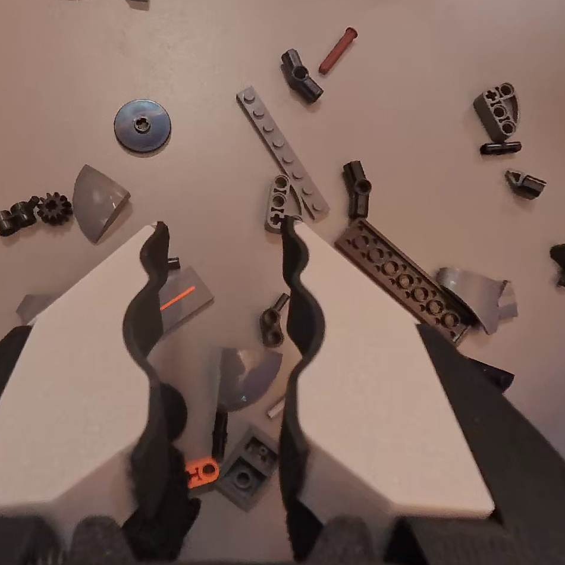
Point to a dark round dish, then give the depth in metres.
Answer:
(142, 125), 0.197 metres

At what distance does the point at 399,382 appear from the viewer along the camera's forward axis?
8.4cm

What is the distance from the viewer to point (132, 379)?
3.08 inches

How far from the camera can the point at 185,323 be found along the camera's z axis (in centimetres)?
19.0

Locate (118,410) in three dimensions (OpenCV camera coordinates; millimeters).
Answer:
(-26, 20, 73)

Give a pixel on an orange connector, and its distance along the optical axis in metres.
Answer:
[202, 472], 0.176 metres

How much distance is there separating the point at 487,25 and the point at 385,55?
5.3 centimetres

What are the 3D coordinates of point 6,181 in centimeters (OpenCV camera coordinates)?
(-11.6, -4.2, 18.4)

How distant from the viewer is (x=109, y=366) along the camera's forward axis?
80 mm

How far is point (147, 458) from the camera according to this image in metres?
0.070

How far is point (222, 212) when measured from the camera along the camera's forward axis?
0.654 ft

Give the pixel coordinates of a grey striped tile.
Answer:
(187, 300)

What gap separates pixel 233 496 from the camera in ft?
0.586

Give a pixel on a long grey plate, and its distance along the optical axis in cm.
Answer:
(282,151), 20.4 cm

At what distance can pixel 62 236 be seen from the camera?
18.5 cm
